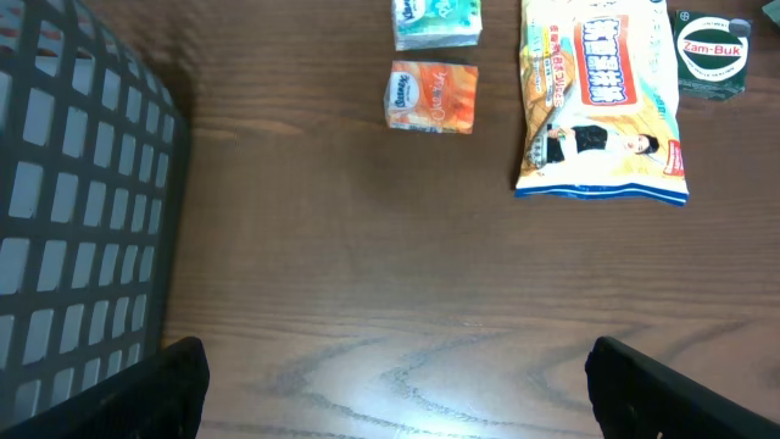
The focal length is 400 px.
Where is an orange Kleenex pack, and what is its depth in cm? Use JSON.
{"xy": [432, 87], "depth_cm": 32.5}
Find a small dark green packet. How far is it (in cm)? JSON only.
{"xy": [711, 37], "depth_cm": 32.2}
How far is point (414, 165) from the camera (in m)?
0.35
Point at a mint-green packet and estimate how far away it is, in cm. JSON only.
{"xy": [434, 23], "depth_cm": 32.9}
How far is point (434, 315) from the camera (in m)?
0.33
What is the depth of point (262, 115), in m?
0.36
